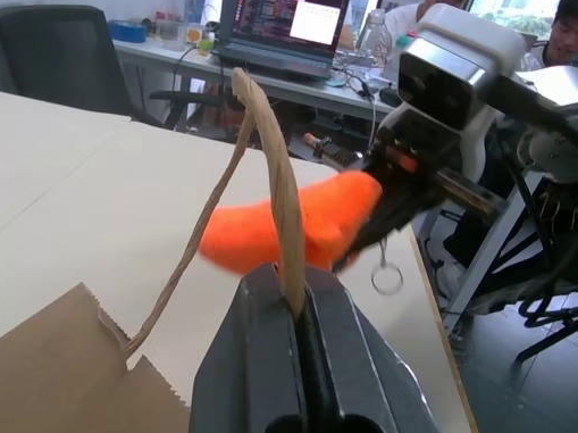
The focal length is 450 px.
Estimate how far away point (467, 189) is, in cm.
23.4
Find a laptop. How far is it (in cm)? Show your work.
Location: (284, 27)
Endpoints: (223, 11), (339, 33)
Apparent size = sqrt((339 - 223)^2 + (33 - 11)^2) = 118 px
True size ≈ 29.7 cm
Distance from the camera = focal length * true size / apparent size = 450 * 29.7 / 118 = 113.3 cm
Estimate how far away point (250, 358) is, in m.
0.063
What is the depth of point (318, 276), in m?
0.079
